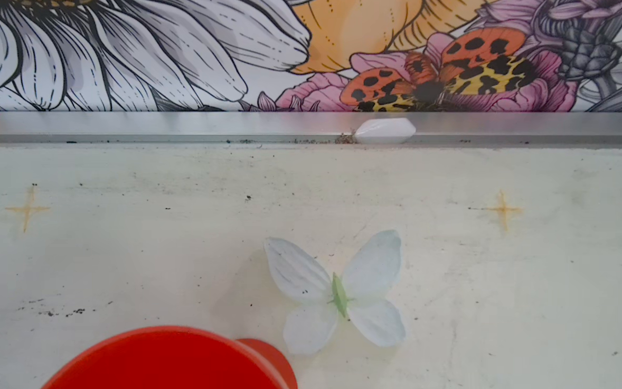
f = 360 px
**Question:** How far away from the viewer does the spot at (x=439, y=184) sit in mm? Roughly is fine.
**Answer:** 293

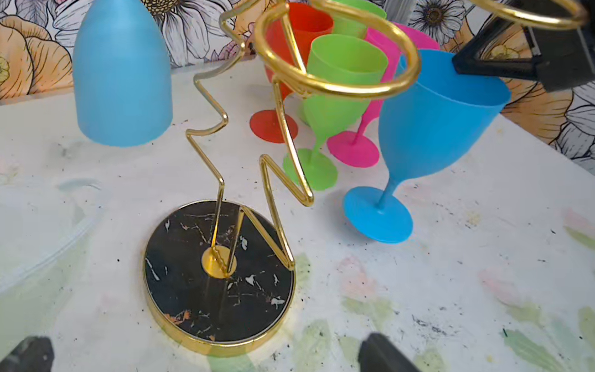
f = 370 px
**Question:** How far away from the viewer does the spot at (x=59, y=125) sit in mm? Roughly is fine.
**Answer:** 468

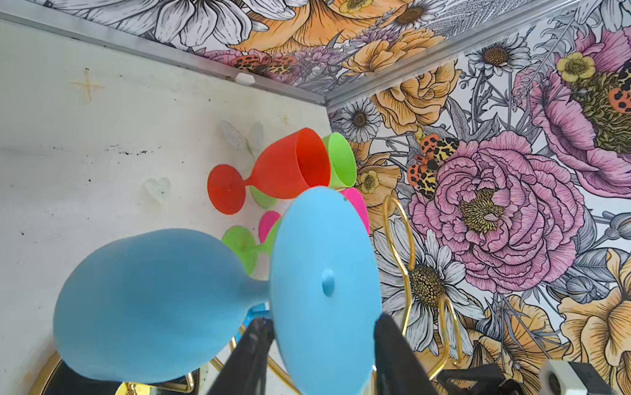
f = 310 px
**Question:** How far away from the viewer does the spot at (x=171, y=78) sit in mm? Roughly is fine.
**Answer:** 452

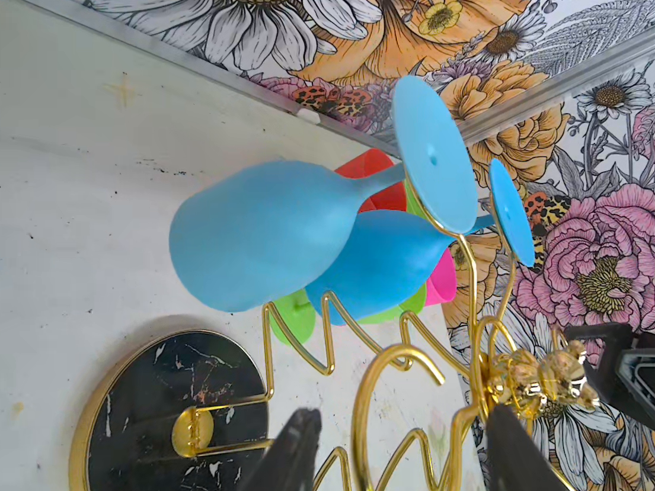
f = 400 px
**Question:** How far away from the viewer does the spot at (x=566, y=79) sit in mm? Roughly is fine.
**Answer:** 689

